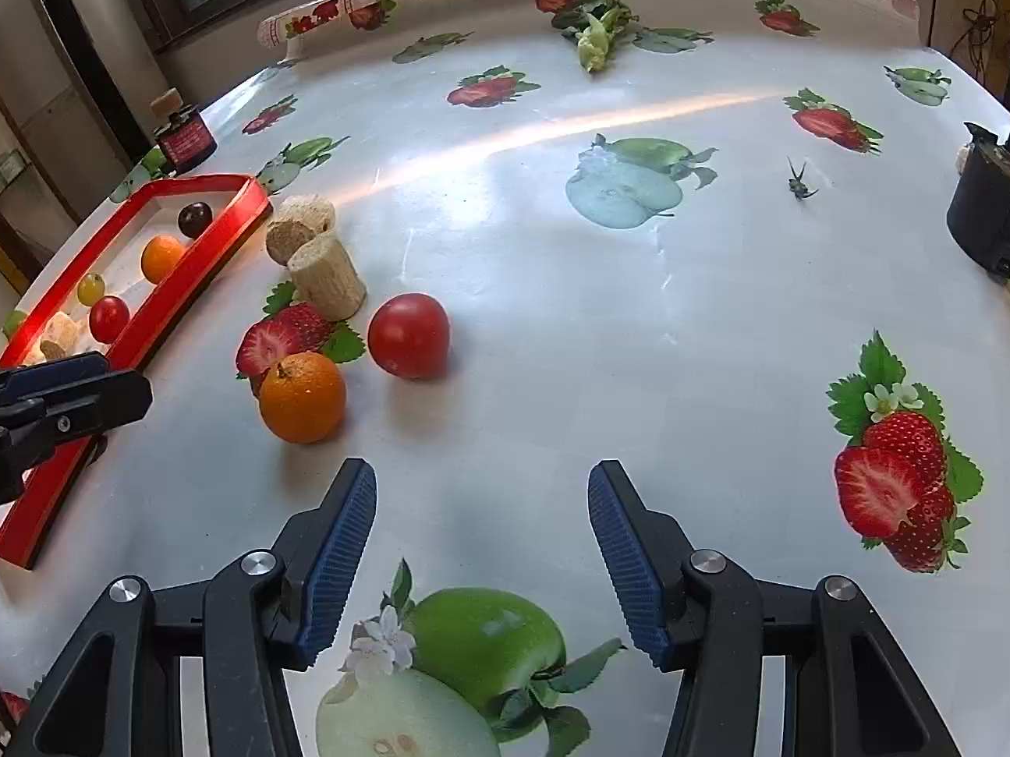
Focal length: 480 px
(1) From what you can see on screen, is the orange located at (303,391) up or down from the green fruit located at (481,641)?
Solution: Up
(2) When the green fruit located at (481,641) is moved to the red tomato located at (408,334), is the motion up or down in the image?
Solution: Up
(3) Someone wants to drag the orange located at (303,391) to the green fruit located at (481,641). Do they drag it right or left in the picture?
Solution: Right
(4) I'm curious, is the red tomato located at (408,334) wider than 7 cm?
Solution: No
